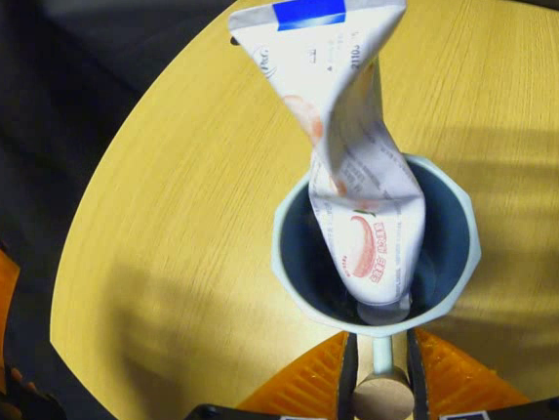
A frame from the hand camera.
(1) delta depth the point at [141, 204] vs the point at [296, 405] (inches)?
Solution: Approx. 12.0 in.
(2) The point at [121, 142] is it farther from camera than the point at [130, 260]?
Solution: Yes.
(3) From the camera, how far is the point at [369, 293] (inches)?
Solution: Approx. 4.2 in.
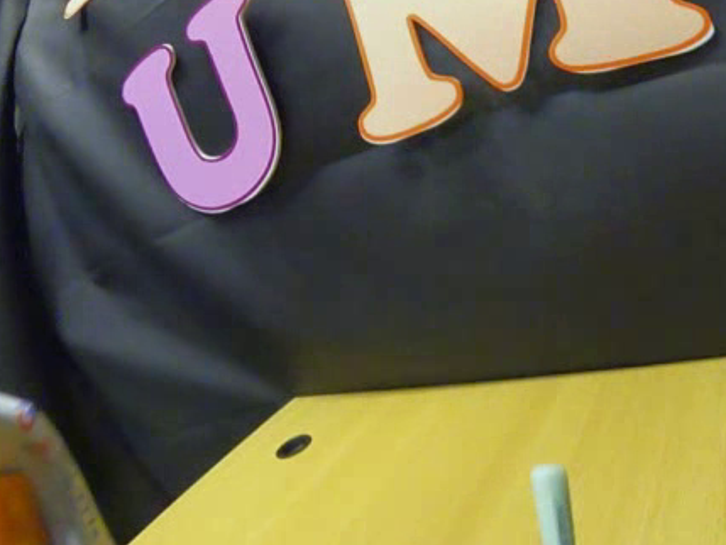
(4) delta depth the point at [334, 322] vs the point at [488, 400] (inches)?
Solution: Approx. 5.1 in.
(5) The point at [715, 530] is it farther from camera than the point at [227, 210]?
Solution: No.
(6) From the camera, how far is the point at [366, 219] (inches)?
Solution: Approx. 25.0 in.
